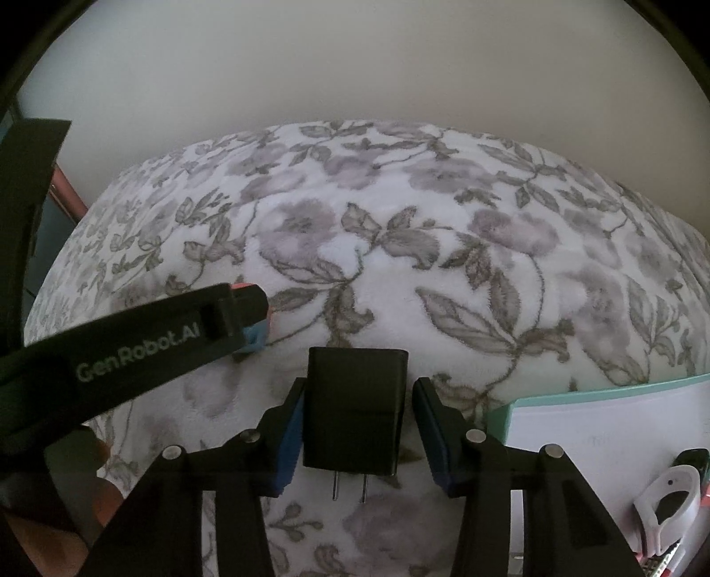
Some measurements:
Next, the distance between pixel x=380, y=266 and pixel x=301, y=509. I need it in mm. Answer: 141
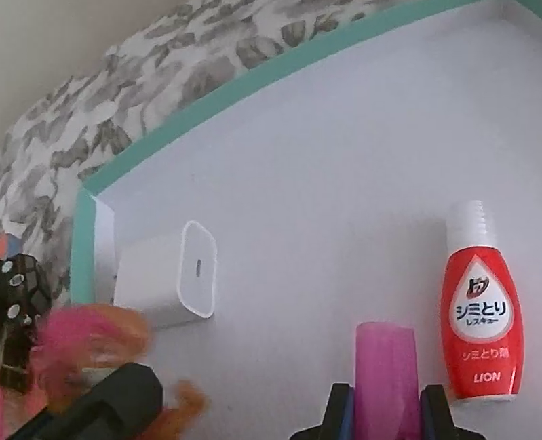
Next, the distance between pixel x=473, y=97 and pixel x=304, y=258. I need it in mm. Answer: 117
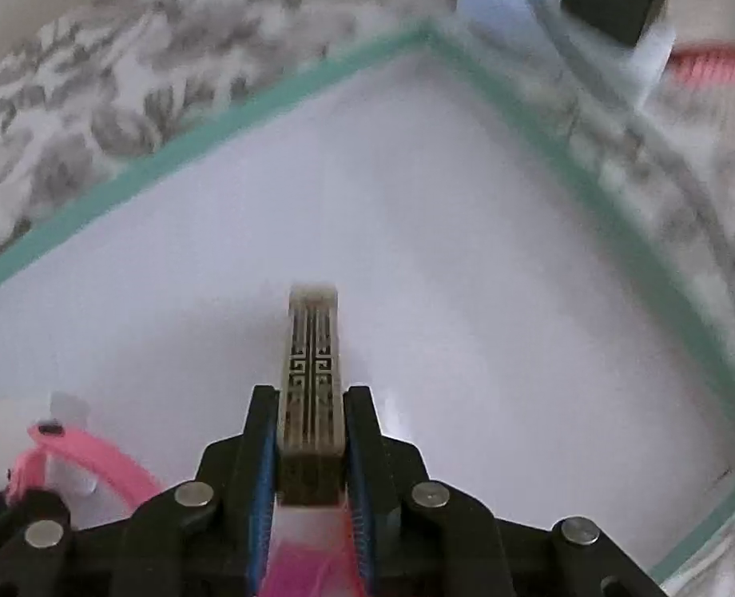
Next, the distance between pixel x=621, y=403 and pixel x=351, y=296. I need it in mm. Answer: 110
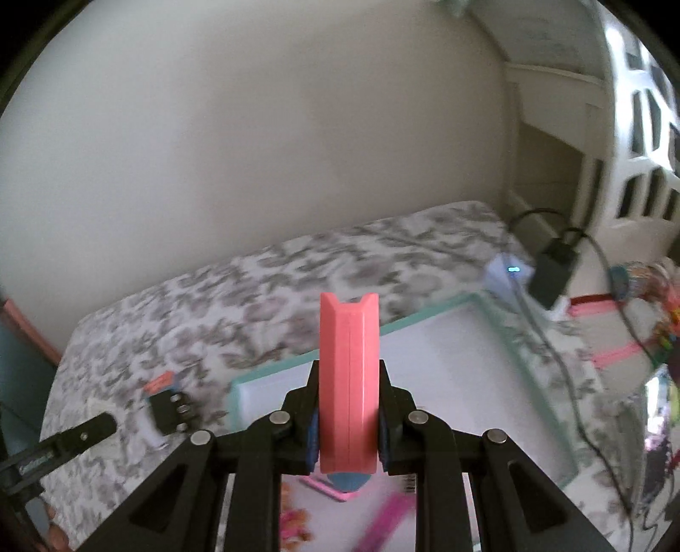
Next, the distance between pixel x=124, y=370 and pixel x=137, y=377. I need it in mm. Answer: 68
